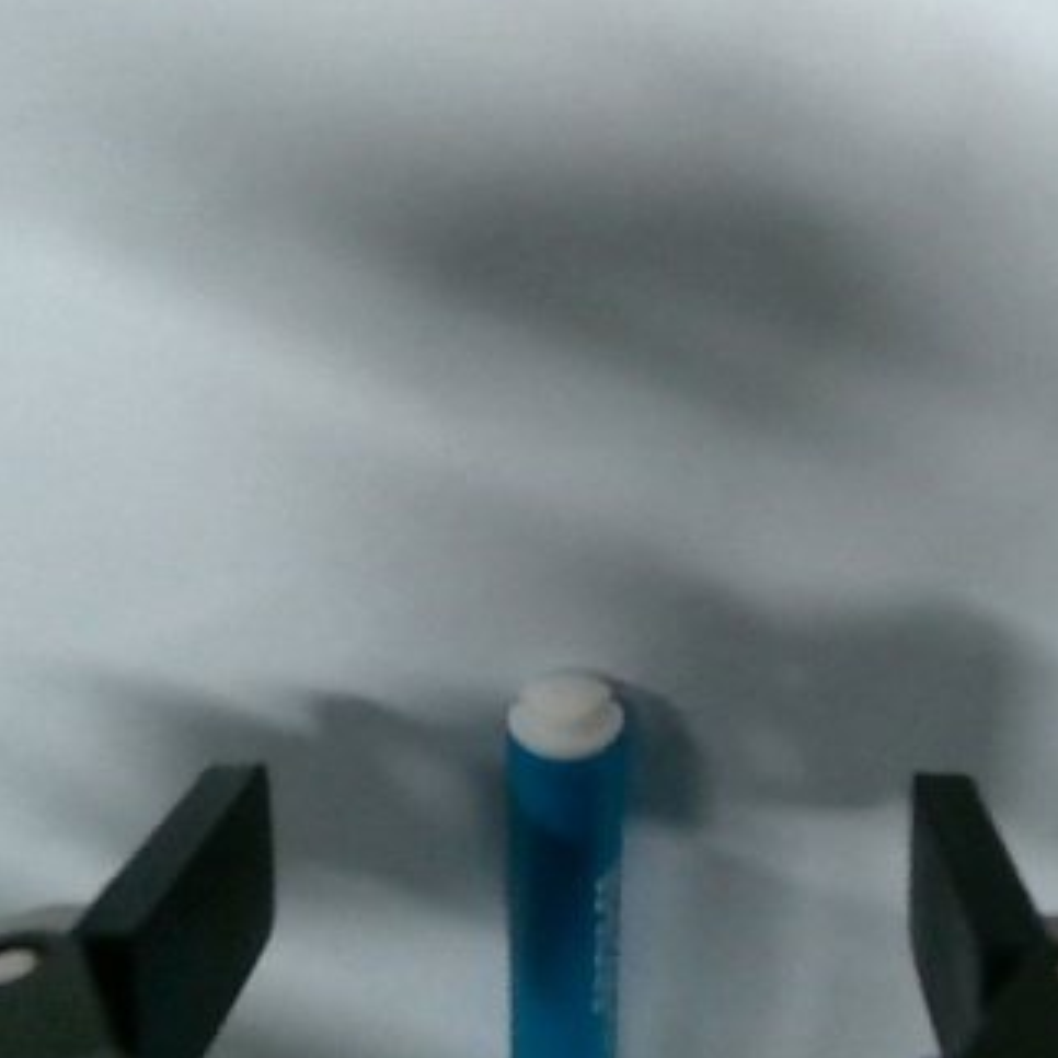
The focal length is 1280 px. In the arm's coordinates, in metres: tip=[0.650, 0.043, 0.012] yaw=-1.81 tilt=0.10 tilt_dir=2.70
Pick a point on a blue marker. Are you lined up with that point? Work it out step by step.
Blue marker: pixel (570, 911)
Going straight down, the gripper lands at: (601, 816)
Gap right in the image ≈ -0.005 m
Gap up in the image ≈ -0.015 m
Image right, in the arm's axes = (cos(yaw), sin(yaw)) = (cos(-1.81), sin(-1.81)) = (-0.237, -0.972)
Image up, in the arm's axes = (-sin(yaw), cos(yaw)) = (0.972, -0.237)
Move = gap right × image right + gap up × image up = -0.005 × (-0.237, -0.972) + (-0.015) × (0.972, -0.237) = (-0.013, 0.008) m
Goal = tip + move = (0.650, 0.043) + (-0.013, 0.008) = (0.637, 0.051) m
Distance to move = √((-0.013)² + 0.008²) = 0.015 m
Lined up (within 0.02 m)? 0.015 < 0.02, so yes
